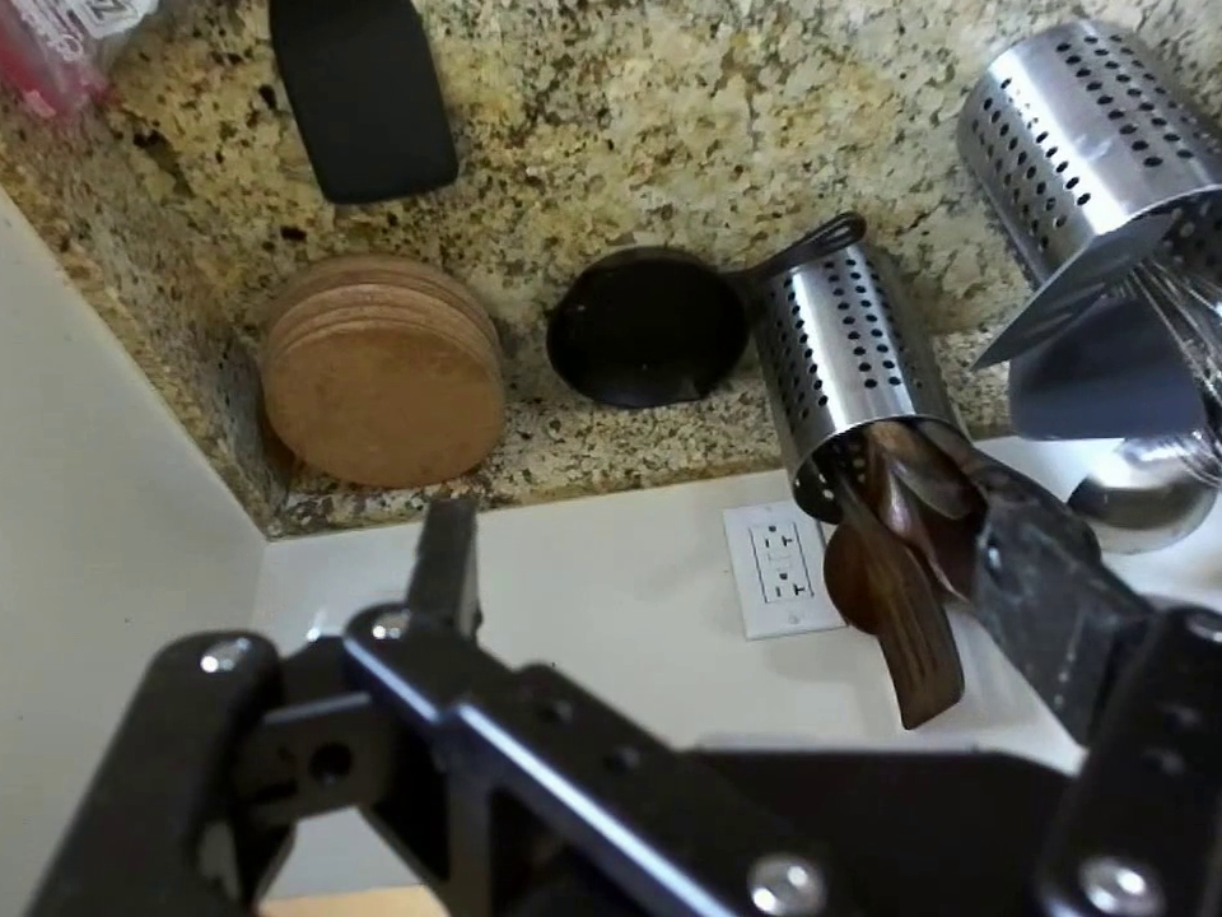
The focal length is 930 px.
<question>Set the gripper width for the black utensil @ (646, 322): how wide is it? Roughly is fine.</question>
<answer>0.16 m</answer>
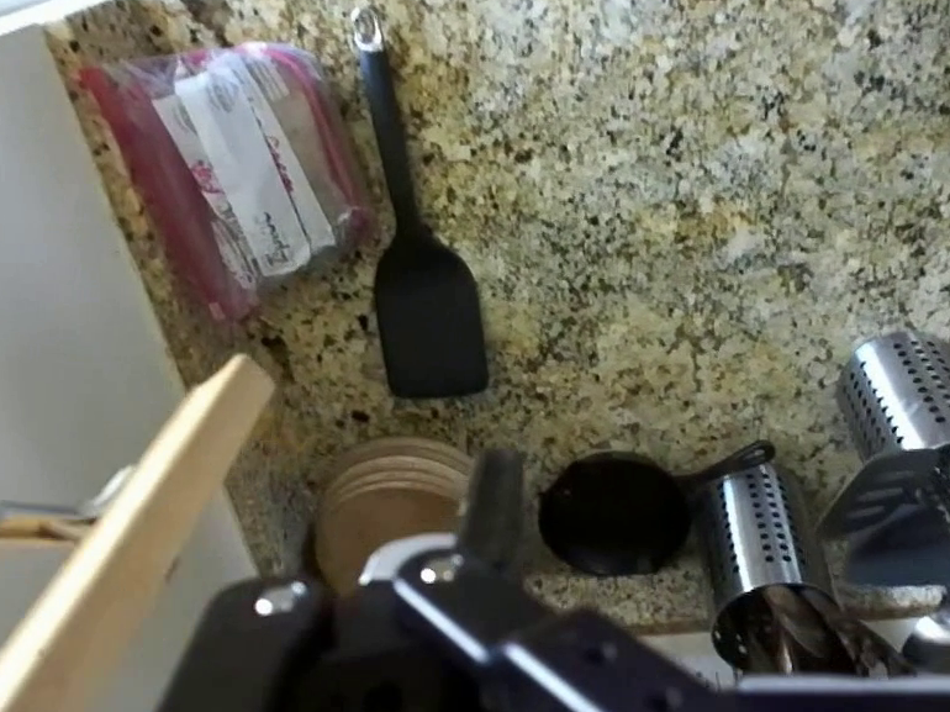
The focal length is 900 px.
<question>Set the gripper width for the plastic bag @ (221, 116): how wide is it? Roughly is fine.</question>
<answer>0.16 m</answer>
